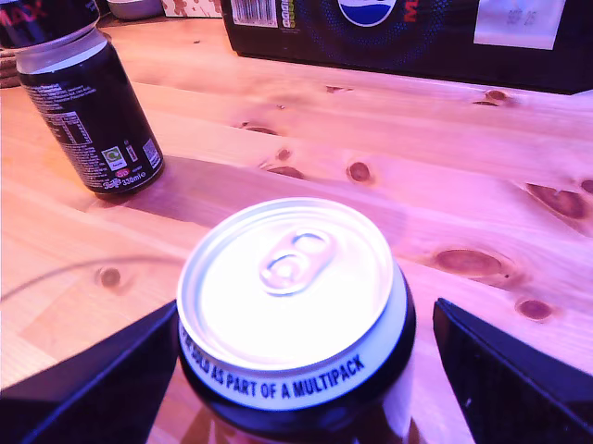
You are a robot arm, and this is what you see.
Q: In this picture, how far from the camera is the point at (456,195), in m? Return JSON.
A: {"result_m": 0.281}
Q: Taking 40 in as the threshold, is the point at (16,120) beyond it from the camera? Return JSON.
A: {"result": false}
